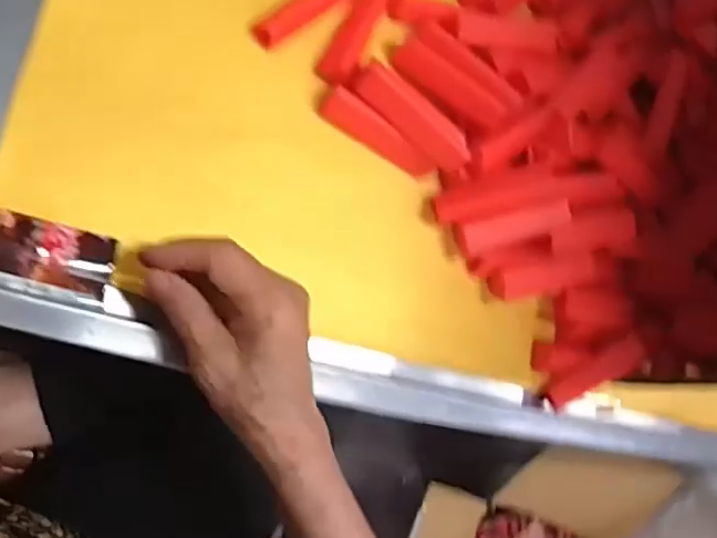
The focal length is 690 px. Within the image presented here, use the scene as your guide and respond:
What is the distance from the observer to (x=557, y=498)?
869 millimetres

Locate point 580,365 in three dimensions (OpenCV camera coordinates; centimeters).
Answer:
(17.1, 7.0, 49.3)

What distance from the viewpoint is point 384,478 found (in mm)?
805

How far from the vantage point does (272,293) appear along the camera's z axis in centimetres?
31.6

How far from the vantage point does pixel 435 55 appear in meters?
0.455

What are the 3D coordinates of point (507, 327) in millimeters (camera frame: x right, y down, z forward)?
(109, 41, 483)

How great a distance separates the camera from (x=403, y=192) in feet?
1.487

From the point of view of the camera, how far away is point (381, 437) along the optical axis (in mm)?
792

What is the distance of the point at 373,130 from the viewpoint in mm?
427

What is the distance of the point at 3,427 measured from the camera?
0.427m

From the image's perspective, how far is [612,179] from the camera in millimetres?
472

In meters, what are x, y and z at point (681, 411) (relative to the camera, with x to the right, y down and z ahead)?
(0.302, 0.123, 0.560)
